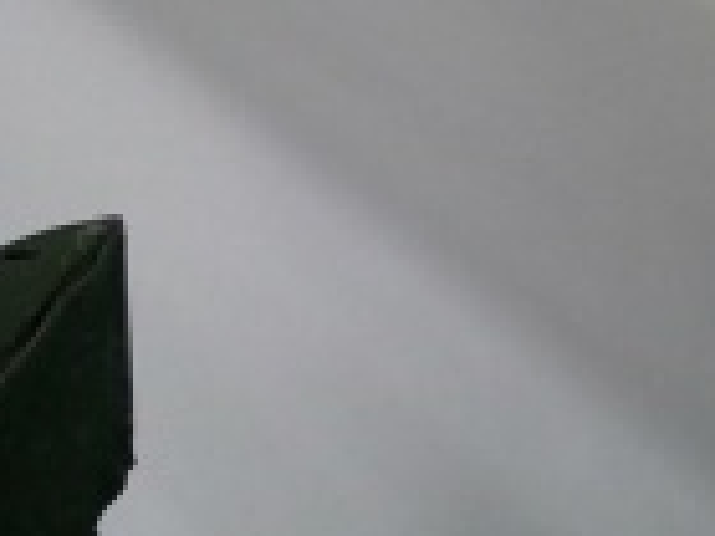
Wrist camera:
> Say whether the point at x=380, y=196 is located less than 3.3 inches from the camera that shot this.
no
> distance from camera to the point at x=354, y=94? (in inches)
8.7
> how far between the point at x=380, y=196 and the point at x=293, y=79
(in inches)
1.5
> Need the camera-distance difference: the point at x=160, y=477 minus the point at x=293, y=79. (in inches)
-1.6
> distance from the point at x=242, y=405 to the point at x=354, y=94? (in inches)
2.7
